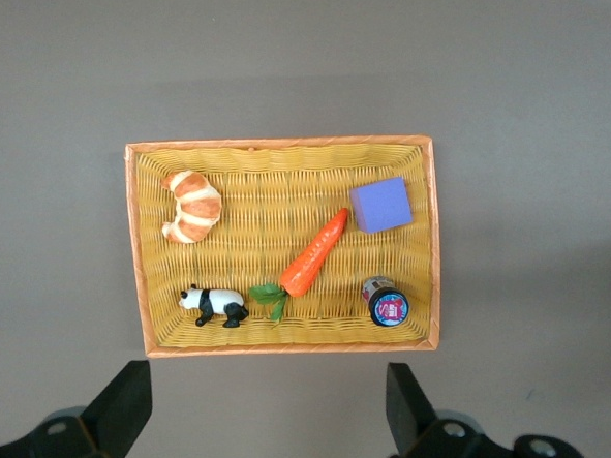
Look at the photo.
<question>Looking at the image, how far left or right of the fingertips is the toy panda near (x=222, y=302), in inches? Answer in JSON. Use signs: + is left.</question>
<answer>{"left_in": 3.5}</answer>
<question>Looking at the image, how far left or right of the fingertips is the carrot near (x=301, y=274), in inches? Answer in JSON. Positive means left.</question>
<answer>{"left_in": -0.8}</answer>
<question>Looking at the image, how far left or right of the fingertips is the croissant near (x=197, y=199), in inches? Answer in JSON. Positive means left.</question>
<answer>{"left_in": 4.6}</answer>
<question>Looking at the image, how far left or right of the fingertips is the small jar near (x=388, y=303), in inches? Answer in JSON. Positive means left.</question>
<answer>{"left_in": -5.0}</answer>
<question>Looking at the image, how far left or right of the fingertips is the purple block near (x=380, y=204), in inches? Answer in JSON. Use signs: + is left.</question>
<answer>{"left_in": -4.8}</answer>
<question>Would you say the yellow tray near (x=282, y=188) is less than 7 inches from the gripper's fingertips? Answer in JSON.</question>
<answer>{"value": false}</answer>
